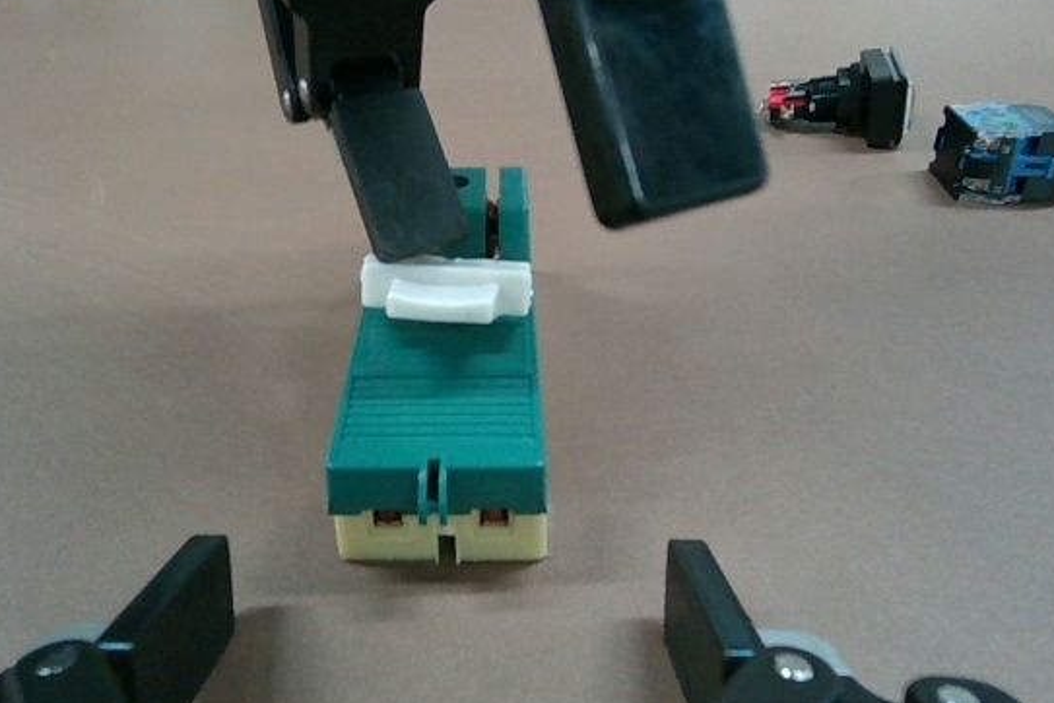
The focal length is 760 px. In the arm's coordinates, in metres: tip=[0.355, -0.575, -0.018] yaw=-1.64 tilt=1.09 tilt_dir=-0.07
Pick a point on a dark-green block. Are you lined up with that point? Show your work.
Dark-green block: pixel (441, 412)
Where the gripper would land if lowered vertically: (448, 586)
Error right in the image ~ 0.000 m
Error up in the image ~ 0.014 m
Image right, in the arm's axes = (cos(yaw), sin(yaw)) = (cos(-1.64), sin(-1.64)) = (-0.069, -0.998)
Image up, in the arm's axes = (-sin(yaw), cos(yaw)) = (0.998, -0.069)
Move = error right * image right + error up * image up = 0.000 * (-0.069, -0.998) + 0.014 * (0.998, -0.069) = (0.014, -0.001) m
Target = tip + move = (0.355, -0.575) + (0.014, -0.001) = (0.369, -0.576) m
Length of the move = sqrt(0.014**2 + (-0.001)**2) = 0.014 m
Lined up (within 0.02 m)? 0.014 < 0.02, so yes
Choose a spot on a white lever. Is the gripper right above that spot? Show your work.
White lever: pixel (445, 288)
Where the gripper would land if lowered vertically: (448, 586)
Error right in the image ~ 0.000 m
Error up in the image ~ 0.038 m
Image right, in the arm's axes = (cos(yaw), sin(yaw)) = (cos(-1.64), sin(-1.64)) = (-0.069, -0.998)
Image up, in the arm's axes = (-sin(yaw), cos(yaw)) = (0.998, -0.069)
Move = error right * image right + error up * image up = 0.000 * (-0.069, -0.998) + 0.038 * (0.998, -0.069) = (0.038, -0.003) m
Target = tip + move = (0.355, -0.575) + (0.038, -0.003) = (0.393, -0.578) m
Length of the move = sqrt(0.038**2 + (-0.003)**2) = 0.038 m
Lined up (within 0.02 m)? 0.038 >= 0.02, so no
